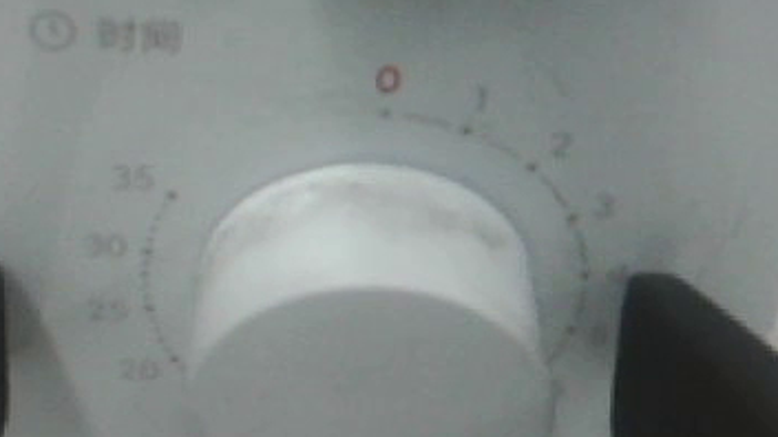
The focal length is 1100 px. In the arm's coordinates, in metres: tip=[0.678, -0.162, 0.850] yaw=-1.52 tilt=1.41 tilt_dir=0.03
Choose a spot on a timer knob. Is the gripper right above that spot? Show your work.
Timer knob: at (368, 329)
Where the gripper would land: (326, 344)
Error right in the image: about 0.002 m
Error up in the image: about -0.012 m
Image right, in the arm's axes = (cos(yaw), sin(yaw)) = (cos(-1.52), sin(-1.52)) = (0.051, -0.999)
Image up, in the arm's axes = (-sin(yaw), cos(yaw)) = (0.999, 0.051)
Move = error right * image right + error up * image up = 0.002 * (0.051, -0.999) + (-0.012) * (0.999, 0.051) = (-0.012, -0.003) m
Target = tip + move = (0.678, -0.162) + (-0.012, -0.003) = (0.666, -0.165) m
Length of the move = sqrt((-0.012)^2 + (-0.003)^2) = 0.012 m
Lined up (within 0.02 m)? 0.012 < 0.02, so yes
